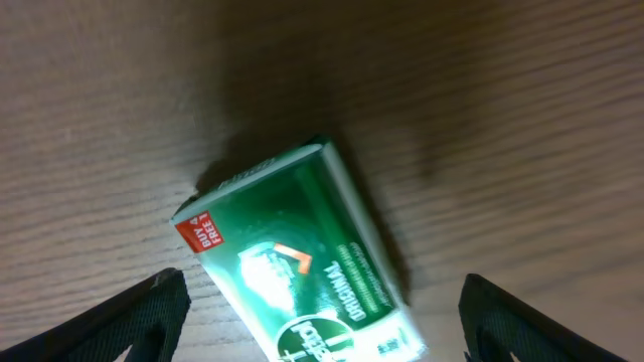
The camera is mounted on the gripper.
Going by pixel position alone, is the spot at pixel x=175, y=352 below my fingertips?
Yes.
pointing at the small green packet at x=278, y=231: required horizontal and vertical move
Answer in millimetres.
Left: 12 mm / up: 17 mm.
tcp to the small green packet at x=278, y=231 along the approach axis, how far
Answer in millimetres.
9 mm.
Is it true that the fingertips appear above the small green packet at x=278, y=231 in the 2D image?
No.
